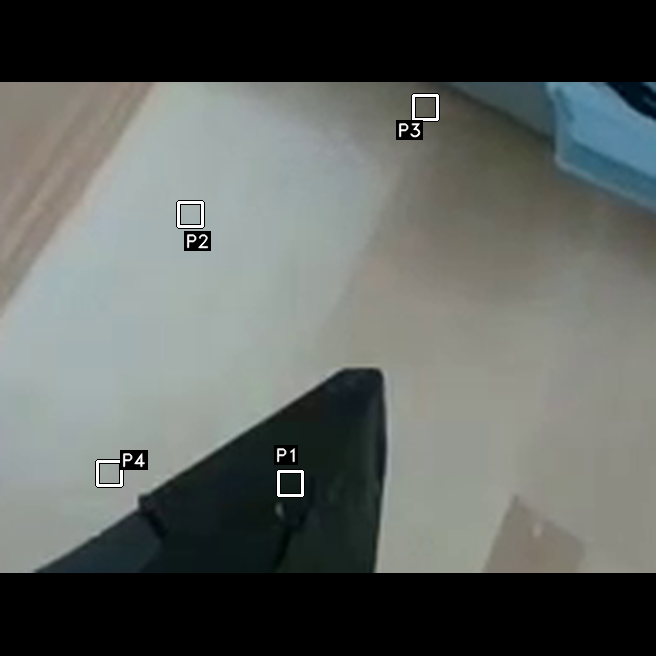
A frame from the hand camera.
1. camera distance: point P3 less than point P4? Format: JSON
{"result": false}
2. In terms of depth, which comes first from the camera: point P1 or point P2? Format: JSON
{"result": "point P1"}
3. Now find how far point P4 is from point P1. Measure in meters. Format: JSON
{"result_m": 0.095}
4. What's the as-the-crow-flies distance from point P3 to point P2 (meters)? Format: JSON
{"result_m": 0.055}
